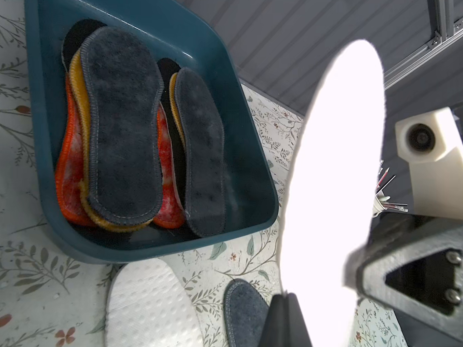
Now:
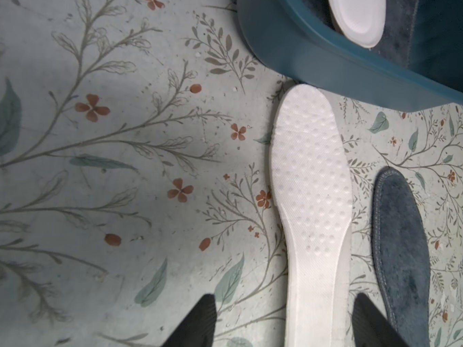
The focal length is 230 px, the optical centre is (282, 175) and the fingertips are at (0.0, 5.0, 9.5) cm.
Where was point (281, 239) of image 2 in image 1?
out of view
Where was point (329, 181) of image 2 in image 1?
[176, 328]
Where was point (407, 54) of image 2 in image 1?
[222, 199]
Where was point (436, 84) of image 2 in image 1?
[249, 228]
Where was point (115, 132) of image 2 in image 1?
out of view
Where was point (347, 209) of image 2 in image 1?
[198, 345]
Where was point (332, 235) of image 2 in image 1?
out of view
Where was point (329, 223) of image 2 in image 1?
out of view
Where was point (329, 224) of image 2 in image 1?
out of view
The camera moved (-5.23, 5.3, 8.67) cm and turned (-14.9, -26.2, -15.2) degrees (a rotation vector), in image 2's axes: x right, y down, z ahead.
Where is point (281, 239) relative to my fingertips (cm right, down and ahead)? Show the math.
In image 1: out of view, so can't triangulate
Estimated depth ~ 17.5 cm
Right of the camera ~ -0.1 cm
Down from the camera ~ 4.5 cm
From the fingertips = (right, down, depth) - fingertips = (-0.1, 4.5, 17.5) - (0.0, 5.0, 9.5) = (-0.1, -0.5, 8.0) cm
Would closing now pinch that exact spot? no
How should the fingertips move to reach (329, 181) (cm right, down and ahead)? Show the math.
In image 1: (176, 328)
Lens distortion: small
Without the rotation = (176, 328) rotated by (14.9, 26.2, 15.2) degrees = (271, 229)
Parallax in x = 271 - 329 = -58 px
Pixels from centre = 271 - 282 = -11 px
Depth = (focal length * move right - pixels from centre * move ahead) / parallax = (230 * (-5.23) - (-11) * 8.67) / (-58) = (-1202.9 - (-95.37)) / (-58) = -1107.53 / (-58) = 19.1 cm
Right of the camera = (x - centre x) * depth / focal length = (329 - 282) * 19.1 / 230 = 3.9 cm
Down from the camera = (y - centre y) * depth / focal length = (181 - 175) * 19.1 / 230 = 0.5 cm
From the fingertips = (right, down, depth) - fingertips = (3.9, 0.5, 19.1) - (0.0, 5.0, 9.5) = (3.9, -4.5, 9.6) cm
Would closing now pinch that exact spot? no
